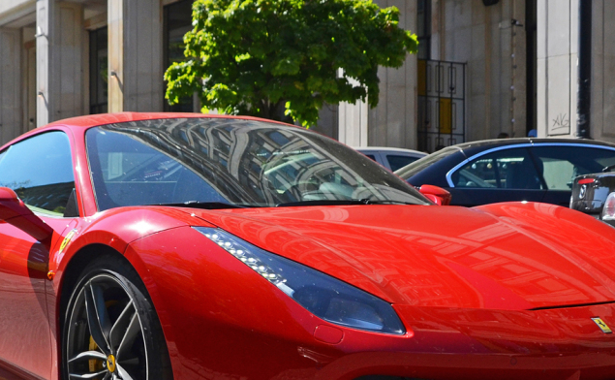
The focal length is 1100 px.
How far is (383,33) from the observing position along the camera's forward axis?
18118 millimetres

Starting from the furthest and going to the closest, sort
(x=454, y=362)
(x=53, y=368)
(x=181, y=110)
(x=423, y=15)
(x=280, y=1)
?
(x=181, y=110)
(x=423, y=15)
(x=280, y=1)
(x=53, y=368)
(x=454, y=362)

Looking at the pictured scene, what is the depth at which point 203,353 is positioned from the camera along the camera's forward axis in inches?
128

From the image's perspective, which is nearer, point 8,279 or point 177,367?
point 177,367

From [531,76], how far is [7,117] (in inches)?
933

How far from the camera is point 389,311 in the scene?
303 centimetres

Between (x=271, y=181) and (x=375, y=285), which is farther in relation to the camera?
(x=271, y=181)

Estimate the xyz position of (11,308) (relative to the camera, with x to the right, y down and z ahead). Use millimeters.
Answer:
(-1189, 476, 4399)

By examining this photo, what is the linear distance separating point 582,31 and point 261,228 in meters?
11.0

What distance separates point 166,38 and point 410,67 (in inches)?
633

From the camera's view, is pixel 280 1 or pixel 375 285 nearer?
pixel 375 285

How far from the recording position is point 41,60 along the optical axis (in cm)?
3642

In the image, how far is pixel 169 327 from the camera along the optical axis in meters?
3.35

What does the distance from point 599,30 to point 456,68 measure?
697 cm

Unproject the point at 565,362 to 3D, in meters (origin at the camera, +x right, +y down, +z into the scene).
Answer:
(0.72, 0.48, 3.04)

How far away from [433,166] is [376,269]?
19.8 ft

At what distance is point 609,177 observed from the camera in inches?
259

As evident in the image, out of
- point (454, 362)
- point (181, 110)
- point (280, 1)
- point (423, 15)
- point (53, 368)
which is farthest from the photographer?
point (181, 110)

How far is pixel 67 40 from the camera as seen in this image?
1431 inches

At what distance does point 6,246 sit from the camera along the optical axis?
14.6 feet

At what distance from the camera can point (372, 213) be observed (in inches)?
155

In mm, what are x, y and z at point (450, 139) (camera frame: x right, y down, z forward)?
(3183, -1123, 24462)

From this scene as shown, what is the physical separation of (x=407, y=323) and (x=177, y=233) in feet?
2.88
